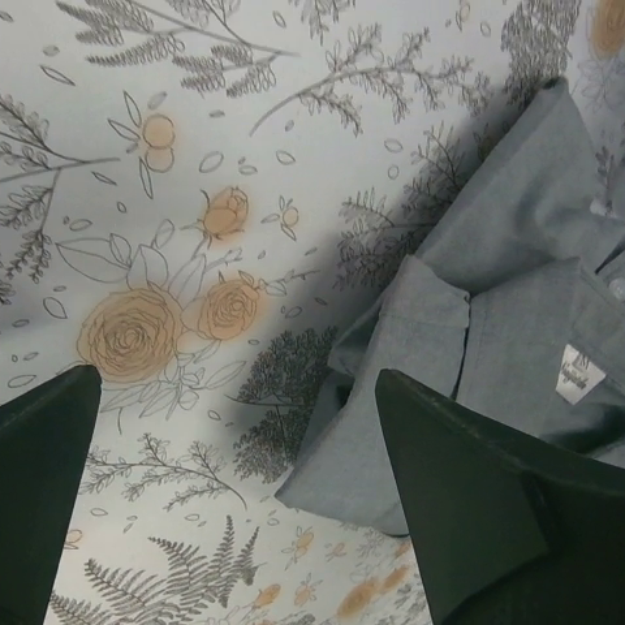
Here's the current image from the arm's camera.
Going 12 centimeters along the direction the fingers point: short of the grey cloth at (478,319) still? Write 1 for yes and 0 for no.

0

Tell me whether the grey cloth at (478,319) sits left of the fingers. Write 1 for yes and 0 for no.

0

